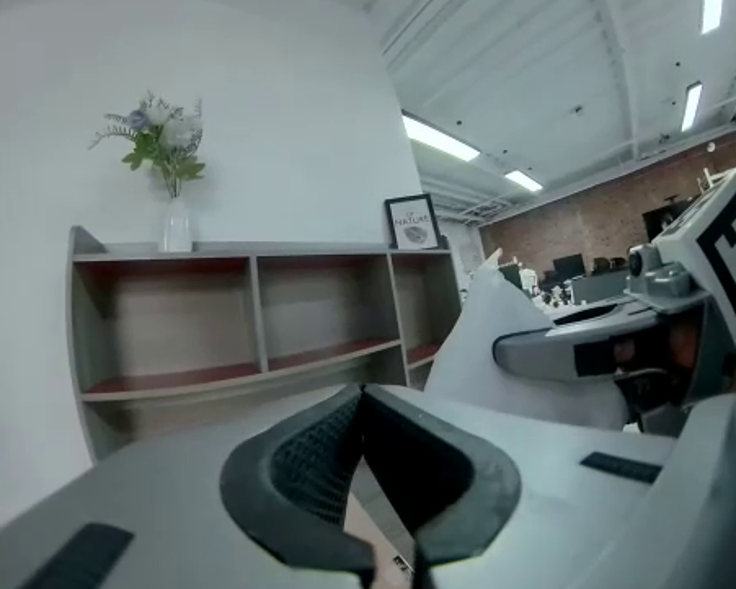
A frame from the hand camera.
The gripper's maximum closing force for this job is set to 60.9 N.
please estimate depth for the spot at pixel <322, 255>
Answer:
51.0 cm
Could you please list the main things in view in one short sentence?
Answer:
I can see a gripper, a grey shelf unit, a vase of flowers, a framed print, a white plastic bag, a second robot gripper or arm, ceiling lights and a brick wall.
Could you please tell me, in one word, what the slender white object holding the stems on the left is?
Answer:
Vase
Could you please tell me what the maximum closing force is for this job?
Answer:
The maximum closing force is 60.9 N.
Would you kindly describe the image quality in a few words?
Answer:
Slightly soft, with wide-angle distortion
